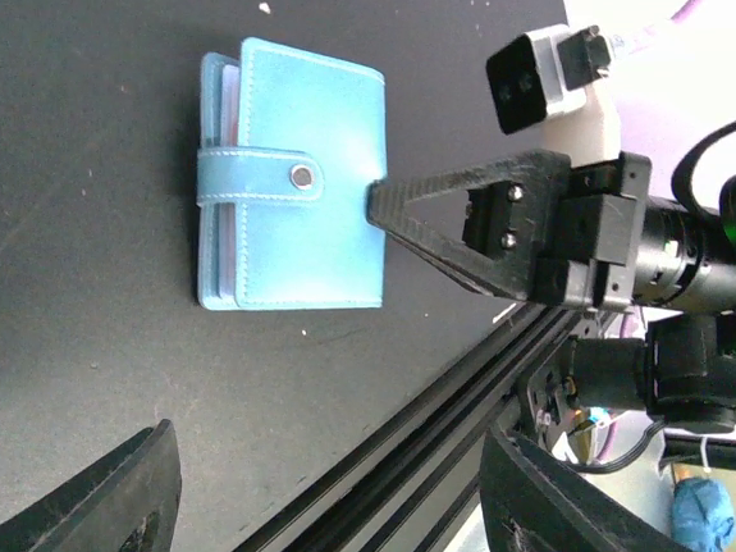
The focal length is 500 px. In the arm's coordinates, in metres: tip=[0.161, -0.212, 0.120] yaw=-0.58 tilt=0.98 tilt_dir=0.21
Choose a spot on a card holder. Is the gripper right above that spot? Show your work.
Card holder: pixel (282, 192)
Going straight down, the gripper lands at: (98, 417)
Error right in the image ≈ 0.049 m
Error up in the image ≈ 0.084 m
Image right, in the arm's axes = (cos(yaw), sin(yaw)) = (cos(-0.58), sin(-0.58)) = (0.836, -0.548)
Image up, in the arm's axes = (-sin(yaw), cos(yaw)) = (0.548, 0.836)
Move = error right · image right + error up · image up = 0.049 · (0.836, -0.548) + 0.084 · (0.548, 0.836) = (0.087, 0.043) m
New position = tip + move = (0.161, -0.212) + (0.087, 0.043) = (0.248, -0.169) m
Distance to move = √(0.087² + 0.043²) = 0.097 m
Lined up (within 0.02 m)? 0.097 ≥ 0.02, so no
